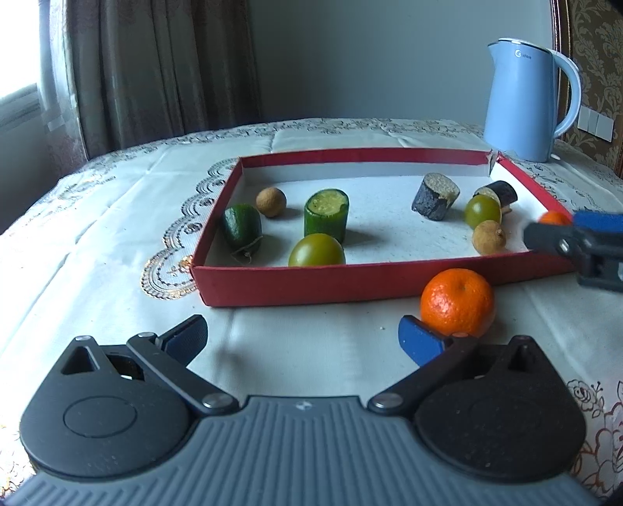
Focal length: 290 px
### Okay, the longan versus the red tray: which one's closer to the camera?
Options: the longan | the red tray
the red tray

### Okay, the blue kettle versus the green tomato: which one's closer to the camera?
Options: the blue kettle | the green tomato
the green tomato

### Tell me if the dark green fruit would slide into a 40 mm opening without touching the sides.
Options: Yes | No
Yes

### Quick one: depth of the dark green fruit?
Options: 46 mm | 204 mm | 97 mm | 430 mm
204 mm

